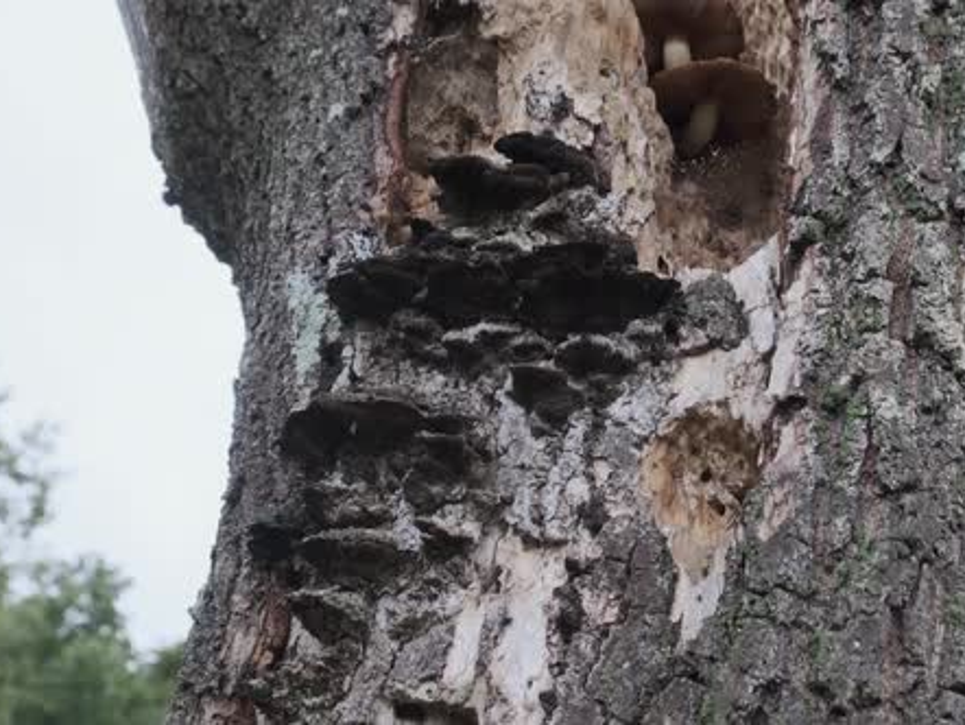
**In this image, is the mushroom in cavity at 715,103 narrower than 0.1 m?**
Yep

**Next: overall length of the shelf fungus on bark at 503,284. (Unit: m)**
Around 0.18 m long.

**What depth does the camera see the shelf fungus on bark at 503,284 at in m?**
It's roughly 1.19 m from the lens.

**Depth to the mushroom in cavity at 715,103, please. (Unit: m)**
I'd estimate 1.34 m.

